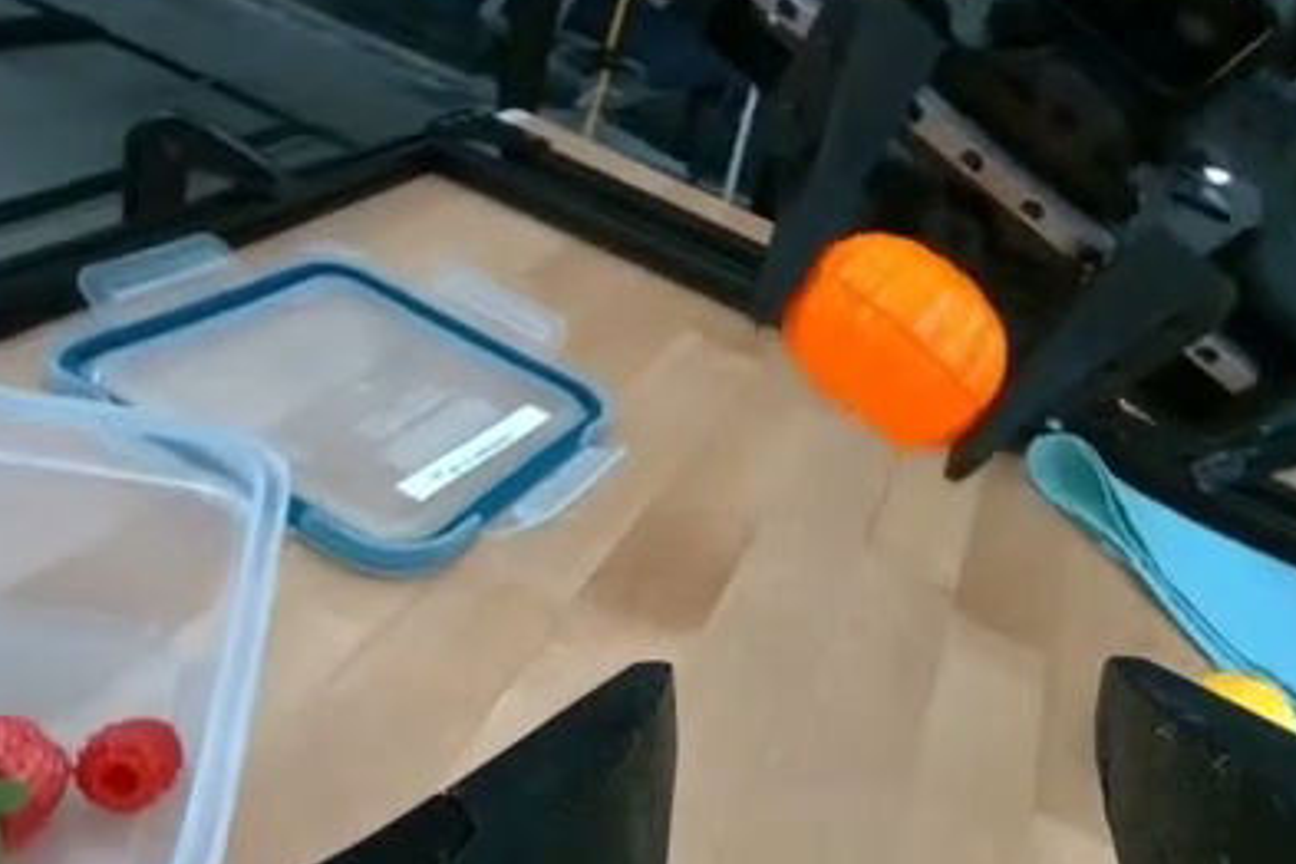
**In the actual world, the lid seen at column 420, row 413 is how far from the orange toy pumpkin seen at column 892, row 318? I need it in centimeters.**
28.0

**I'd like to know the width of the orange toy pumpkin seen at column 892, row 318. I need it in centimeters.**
4.6

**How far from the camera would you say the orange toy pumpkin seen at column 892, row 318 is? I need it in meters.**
0.222

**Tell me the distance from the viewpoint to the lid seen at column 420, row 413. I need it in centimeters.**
44.5

